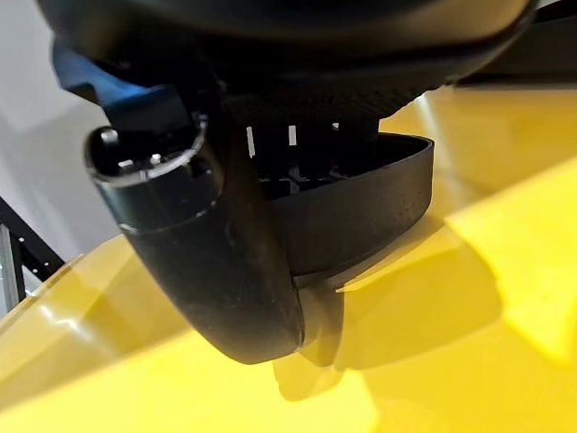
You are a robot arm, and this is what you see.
closer one (the spot at pixel column 217, row 193, the spot at pixel column 503, row 277) - the spot at pixel column 217, row 193
distance camera to the spot at pixel column 480, row 52 - 5.5 cm
Euclidean distance the spot at pixel column 503, row 277 to the spot at pixel column 277, row 294 - 8.1 cm
camera-to-spot at pixel column 288, row 7 distance - 4.7 cm
